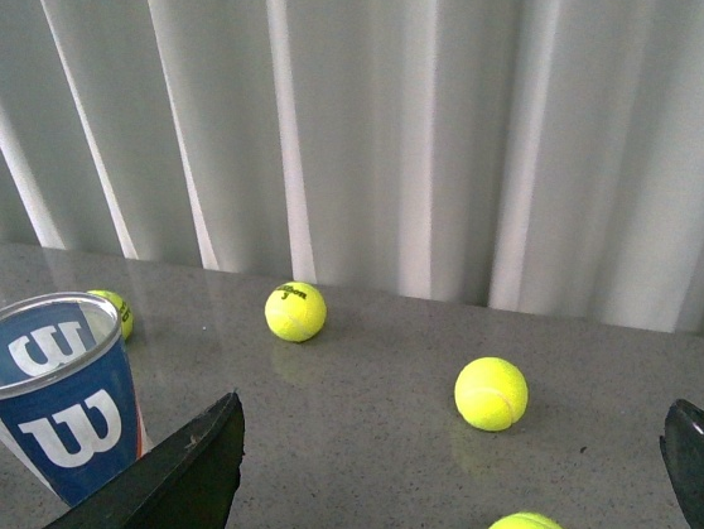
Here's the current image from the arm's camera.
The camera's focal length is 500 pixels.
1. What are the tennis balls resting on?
A dark grey speckled surface
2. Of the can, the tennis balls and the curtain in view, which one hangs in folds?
Curtain
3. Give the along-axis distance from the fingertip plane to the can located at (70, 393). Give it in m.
The axial distance from the jaws to the can located at (70, 393) is 0.098 m.
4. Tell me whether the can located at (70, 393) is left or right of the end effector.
Horizontally, the can located at (70, 393) is offset from the gripper to the left.
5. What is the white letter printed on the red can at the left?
The can is blue, not red, and the white letter on it is a W.
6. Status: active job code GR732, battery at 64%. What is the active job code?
GR732
